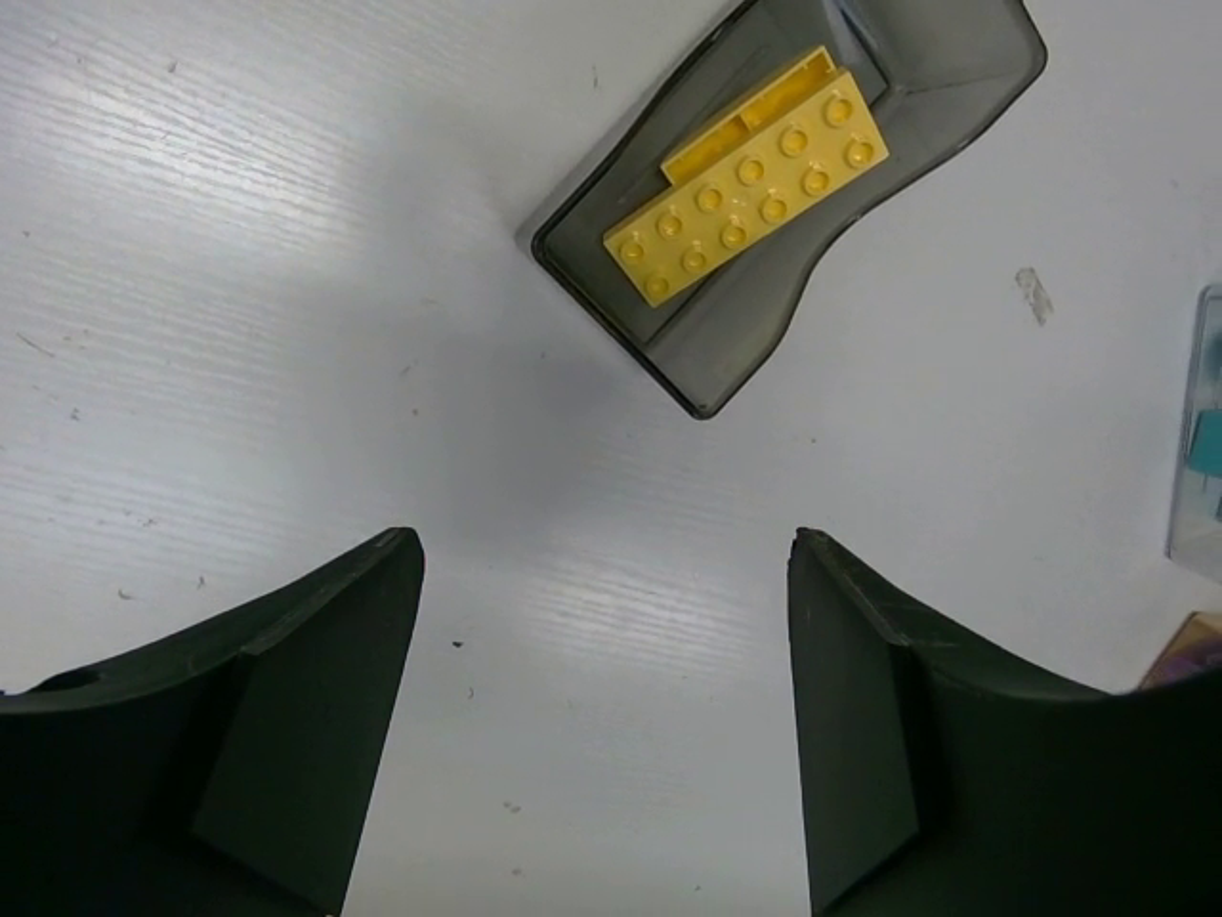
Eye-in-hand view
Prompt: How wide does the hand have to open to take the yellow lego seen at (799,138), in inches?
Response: about 1.6in

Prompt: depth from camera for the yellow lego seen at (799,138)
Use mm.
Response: about 241mm

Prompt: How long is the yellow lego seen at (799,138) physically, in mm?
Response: about 95mm

